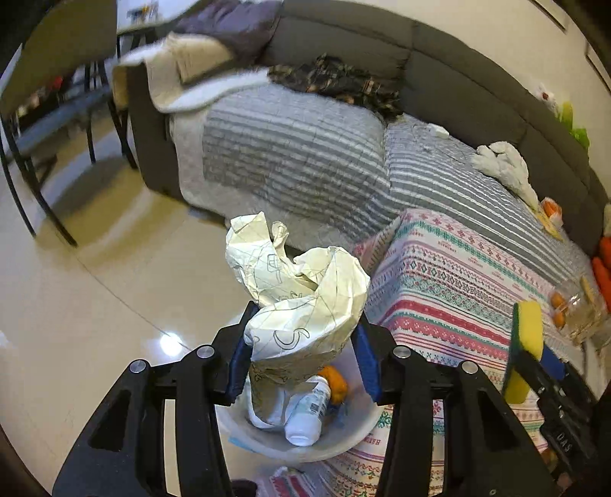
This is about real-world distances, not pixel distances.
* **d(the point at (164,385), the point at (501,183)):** 0.823 m
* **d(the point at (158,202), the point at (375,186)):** 0.717 m
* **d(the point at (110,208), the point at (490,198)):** 1.191 m
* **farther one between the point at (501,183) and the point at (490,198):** the point at (501,183)
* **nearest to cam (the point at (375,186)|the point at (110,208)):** the point at (375,186)
